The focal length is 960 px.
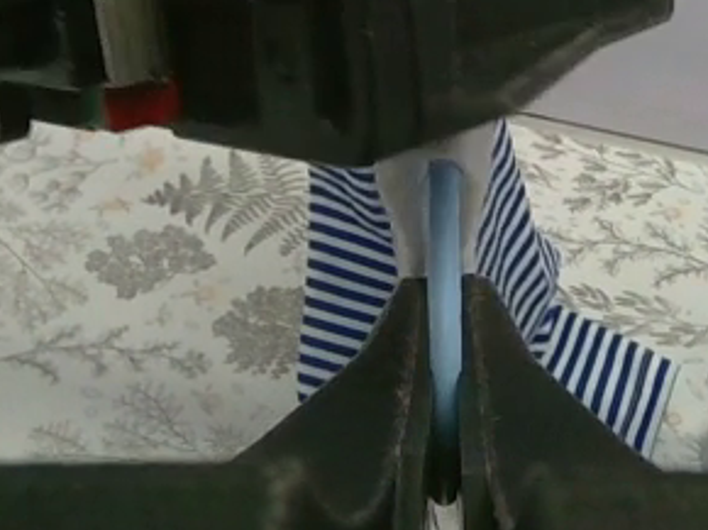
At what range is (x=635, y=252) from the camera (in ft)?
1.882

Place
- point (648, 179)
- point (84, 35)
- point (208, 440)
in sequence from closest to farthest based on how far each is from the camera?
point (84, 35)
point (208, 440)
point (648, 179)

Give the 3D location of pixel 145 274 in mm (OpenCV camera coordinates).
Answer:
(-121, 5, 581)

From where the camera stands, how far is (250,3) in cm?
9.1

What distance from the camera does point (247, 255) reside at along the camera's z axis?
23.11 inches

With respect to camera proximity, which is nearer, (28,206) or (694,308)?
(694,308)

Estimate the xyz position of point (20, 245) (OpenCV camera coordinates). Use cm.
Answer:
(-19.8, -1.3, 60.0)

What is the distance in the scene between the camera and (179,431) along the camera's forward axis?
20.21 inches

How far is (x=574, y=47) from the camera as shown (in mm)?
122

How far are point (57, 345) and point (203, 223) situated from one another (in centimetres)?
11.2

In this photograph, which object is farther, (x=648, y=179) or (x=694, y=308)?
(x=648, y=179)

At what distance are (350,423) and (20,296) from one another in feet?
1.708

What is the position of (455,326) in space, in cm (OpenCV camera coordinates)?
(1.3, 0.7, 11.8)

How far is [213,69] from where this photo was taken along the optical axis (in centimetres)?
10.0

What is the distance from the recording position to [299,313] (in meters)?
0.557

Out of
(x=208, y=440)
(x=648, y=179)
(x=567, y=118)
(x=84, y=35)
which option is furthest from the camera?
(x=567, y=118)

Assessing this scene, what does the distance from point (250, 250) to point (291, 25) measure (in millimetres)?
504

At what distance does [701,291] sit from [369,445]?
20.08 inches

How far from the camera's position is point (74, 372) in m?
0.540

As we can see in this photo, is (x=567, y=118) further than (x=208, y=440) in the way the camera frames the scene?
Yes

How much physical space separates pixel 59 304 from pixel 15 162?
0.425 ft

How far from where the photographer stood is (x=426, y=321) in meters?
0.121
